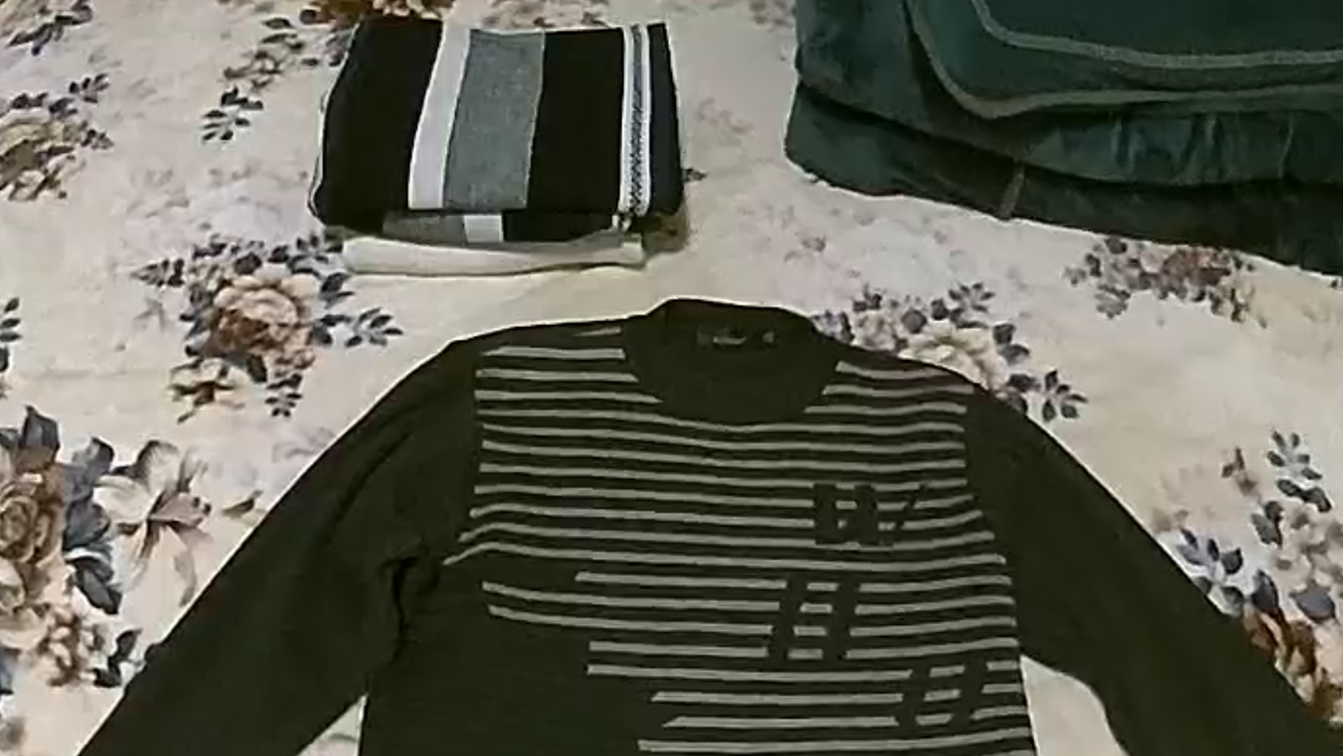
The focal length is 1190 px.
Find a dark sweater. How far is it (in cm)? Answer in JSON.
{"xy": [687, 597], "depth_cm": 78.9}
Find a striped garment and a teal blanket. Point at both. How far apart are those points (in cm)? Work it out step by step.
Striped garment: pixel (449, 133), depth ≈ 94.5 cm
Teal blanket: pixel (1097, 0), depth ≈ 84.6 cm
Gap across the image ≈ 54.6 cm
Depth gap = 94.5 - 84.6 = 9.9 cm
Straight-line distance = sqrt(gap across the image^2 + depth gap^2) = sqrt(54.6^2 + 9.9^2) = 55.5 cm
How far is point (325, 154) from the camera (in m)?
0.95
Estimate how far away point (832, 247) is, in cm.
96.6
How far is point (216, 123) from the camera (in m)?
1.09
